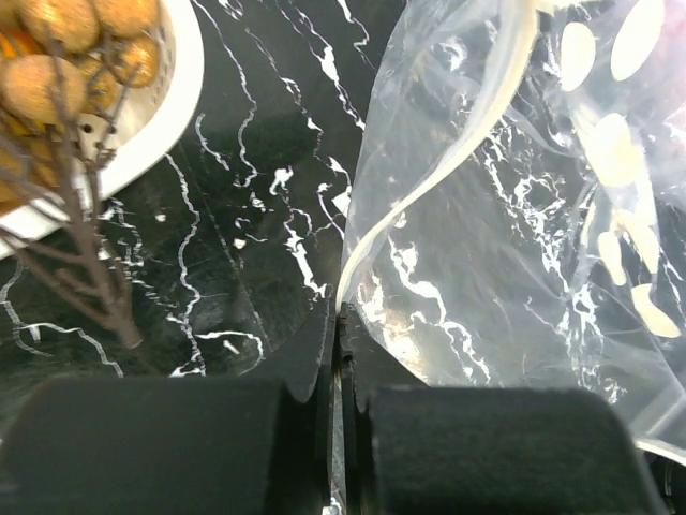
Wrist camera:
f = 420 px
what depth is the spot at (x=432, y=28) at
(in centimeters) 35.9 cm
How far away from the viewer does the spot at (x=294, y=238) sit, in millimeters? 281 mm
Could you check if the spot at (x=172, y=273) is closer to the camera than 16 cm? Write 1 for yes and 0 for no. 0
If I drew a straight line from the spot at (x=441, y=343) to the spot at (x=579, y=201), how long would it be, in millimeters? 212 mm
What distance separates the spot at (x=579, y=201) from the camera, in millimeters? 398 mm
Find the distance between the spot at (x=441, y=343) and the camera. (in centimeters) 31.3 cm
